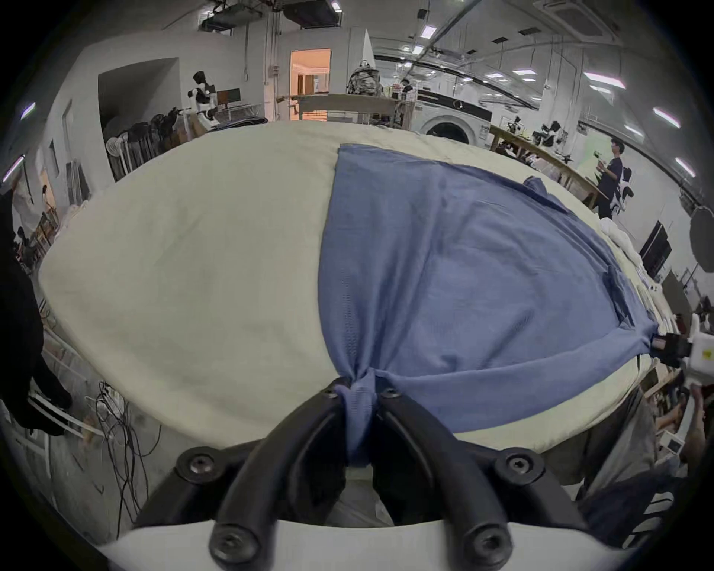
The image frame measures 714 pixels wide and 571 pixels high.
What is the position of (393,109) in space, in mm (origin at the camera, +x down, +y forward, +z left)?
(-1312, 1200, -268)

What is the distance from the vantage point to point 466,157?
501mm

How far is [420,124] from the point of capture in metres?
1.18

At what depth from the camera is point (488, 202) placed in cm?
28.3

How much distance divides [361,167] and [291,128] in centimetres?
49.2

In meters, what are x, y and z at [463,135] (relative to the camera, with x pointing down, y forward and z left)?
(-1.116, 1.176, -0.785)

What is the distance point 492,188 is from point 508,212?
0.09 metres

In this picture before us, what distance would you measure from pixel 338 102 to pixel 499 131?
4.032 feet

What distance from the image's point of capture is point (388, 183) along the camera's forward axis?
0.27 m

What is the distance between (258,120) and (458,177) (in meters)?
0.90

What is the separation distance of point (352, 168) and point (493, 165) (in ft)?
1.82

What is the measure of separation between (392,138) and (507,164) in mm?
549

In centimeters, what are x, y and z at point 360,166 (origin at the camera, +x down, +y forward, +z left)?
(-18.6, 29.6, -0.5)

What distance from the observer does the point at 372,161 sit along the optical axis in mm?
312

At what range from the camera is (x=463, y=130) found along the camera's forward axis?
1.14 metres

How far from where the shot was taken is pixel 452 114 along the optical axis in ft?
3.48

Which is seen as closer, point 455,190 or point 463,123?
point 455,190

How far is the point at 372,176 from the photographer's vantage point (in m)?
0.28

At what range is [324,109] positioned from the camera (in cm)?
124.0
